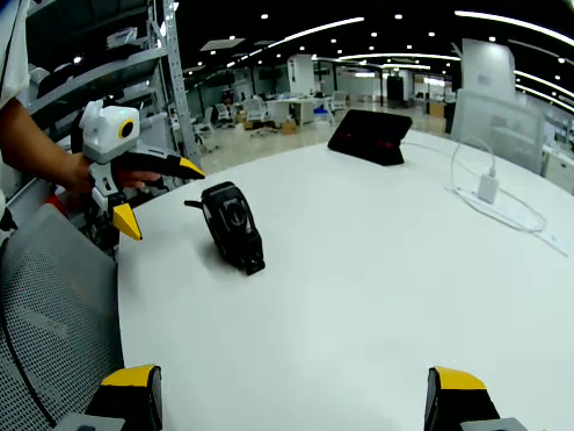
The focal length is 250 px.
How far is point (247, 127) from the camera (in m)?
4.167
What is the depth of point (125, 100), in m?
1.421
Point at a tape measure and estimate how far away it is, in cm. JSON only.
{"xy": [234, 223], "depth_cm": 25.3}
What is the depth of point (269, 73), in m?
4.834
